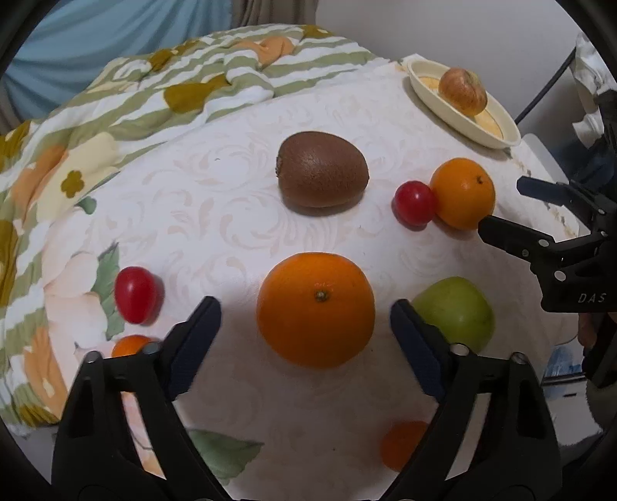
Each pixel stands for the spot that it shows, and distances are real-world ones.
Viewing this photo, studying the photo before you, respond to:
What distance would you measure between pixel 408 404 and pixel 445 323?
0.214 ft

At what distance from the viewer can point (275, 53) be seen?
61.9 centimetres

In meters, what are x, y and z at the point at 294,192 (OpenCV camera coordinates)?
(-0.008, -0.027, 0.143)

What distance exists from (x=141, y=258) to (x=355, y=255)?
14.8 centimetres

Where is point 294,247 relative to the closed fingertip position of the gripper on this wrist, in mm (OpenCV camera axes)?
(-8, -27, 21)

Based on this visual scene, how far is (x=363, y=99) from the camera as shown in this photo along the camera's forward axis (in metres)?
0.238

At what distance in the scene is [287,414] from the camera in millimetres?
107

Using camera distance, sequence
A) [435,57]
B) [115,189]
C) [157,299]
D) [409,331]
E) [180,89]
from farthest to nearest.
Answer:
[435,57] > [180,89] > [115,189] > [157,299] > [409,331]

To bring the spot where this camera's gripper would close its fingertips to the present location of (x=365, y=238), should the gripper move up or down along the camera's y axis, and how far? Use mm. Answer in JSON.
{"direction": "up", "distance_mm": 33}

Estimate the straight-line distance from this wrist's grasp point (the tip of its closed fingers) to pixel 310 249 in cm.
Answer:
3.4

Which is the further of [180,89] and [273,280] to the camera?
[180,89]

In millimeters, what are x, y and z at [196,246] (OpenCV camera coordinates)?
(-73, 7, 145)

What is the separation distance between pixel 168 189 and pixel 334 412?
0.195 metres

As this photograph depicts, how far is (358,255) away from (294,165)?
7.0 cm

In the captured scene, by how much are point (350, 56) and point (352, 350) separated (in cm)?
89.4

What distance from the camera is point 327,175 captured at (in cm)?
13.7

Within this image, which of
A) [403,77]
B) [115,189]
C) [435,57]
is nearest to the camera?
[115,189]

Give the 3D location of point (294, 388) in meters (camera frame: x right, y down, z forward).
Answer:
(-0.007, 0.087, 0.115)

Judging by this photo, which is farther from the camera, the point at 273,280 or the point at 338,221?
the point at 338,221

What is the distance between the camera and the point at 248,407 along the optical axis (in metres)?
0.106

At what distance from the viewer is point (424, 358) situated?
0.226 feet

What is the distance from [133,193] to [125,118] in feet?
1.596

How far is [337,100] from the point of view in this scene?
23.0 cm

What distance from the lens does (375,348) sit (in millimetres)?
128

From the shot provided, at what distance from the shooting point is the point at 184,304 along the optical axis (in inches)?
5.04

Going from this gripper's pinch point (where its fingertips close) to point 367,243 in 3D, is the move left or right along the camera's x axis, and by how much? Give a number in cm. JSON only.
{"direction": "right", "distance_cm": 4.1}

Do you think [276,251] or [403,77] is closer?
[276,251]
